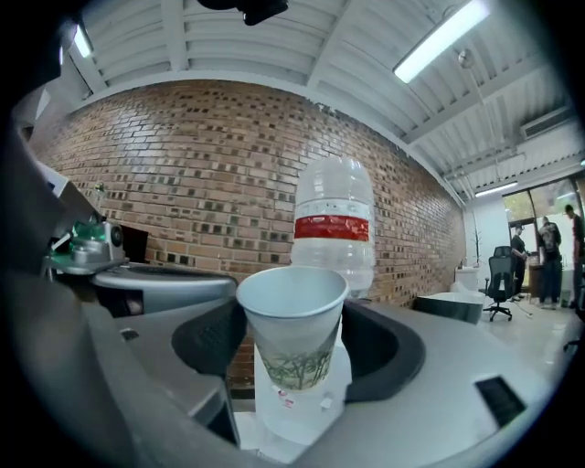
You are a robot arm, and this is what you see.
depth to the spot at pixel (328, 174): 32.9 cm.
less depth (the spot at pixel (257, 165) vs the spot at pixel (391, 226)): The spot at pixel (257, 165).
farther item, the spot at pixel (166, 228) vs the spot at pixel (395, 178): The spot at pixel (395, 178).
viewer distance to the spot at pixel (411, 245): 113.0 cm.
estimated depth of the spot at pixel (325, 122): 99.5 cm.
